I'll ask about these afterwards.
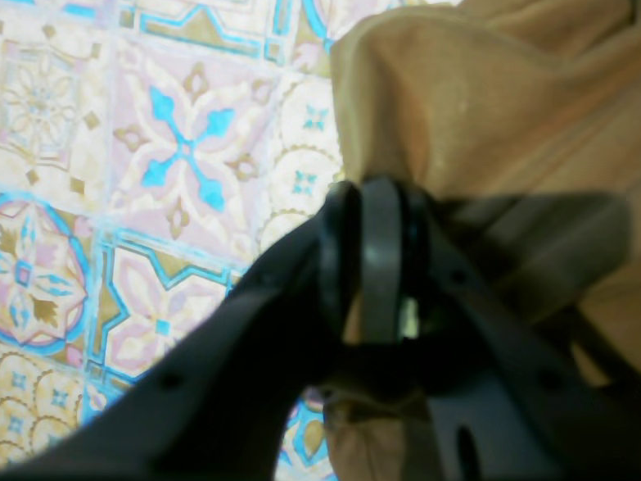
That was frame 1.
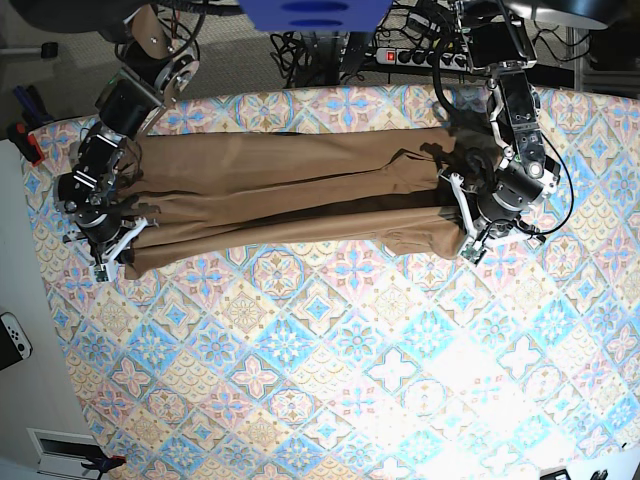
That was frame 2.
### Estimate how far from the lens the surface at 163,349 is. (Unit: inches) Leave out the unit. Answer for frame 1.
9.1

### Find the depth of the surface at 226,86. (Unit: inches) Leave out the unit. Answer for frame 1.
7.9

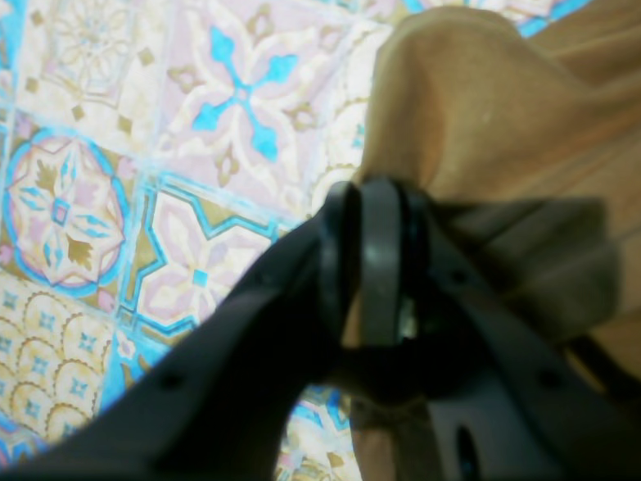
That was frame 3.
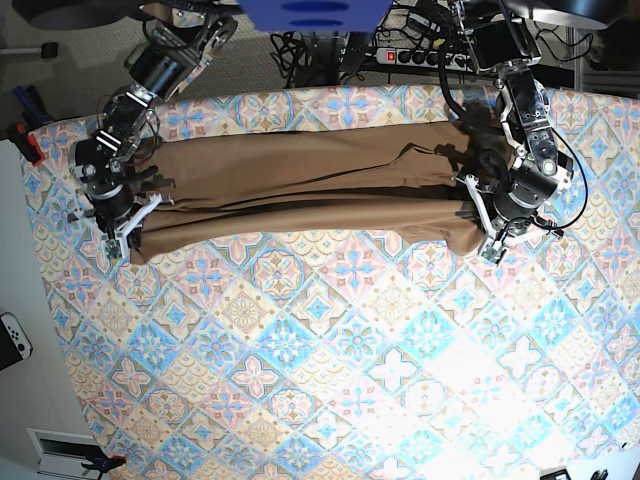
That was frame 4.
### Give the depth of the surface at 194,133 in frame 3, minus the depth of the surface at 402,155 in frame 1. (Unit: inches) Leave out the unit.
2.9

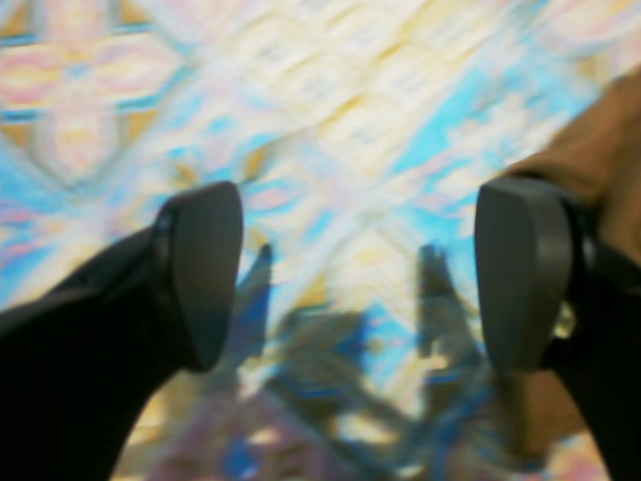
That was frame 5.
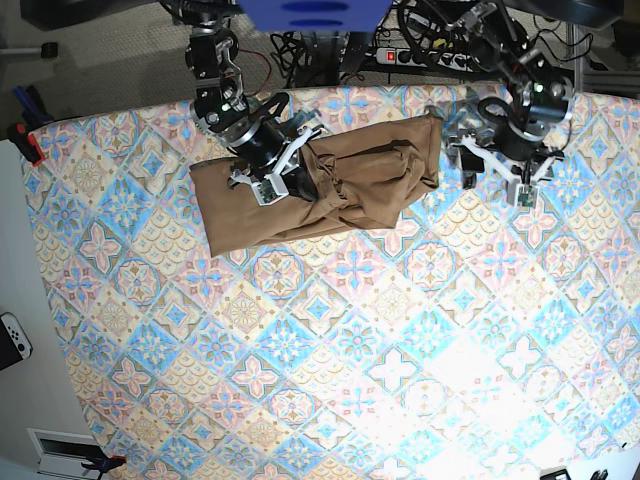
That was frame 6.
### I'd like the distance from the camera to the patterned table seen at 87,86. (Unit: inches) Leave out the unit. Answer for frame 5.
7.9

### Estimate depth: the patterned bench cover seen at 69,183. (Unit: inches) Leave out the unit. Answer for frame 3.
9.7

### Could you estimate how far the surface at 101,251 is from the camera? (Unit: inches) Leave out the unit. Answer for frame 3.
9.5

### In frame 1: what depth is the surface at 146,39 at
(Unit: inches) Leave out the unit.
8.4

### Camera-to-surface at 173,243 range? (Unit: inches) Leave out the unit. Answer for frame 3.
8.9

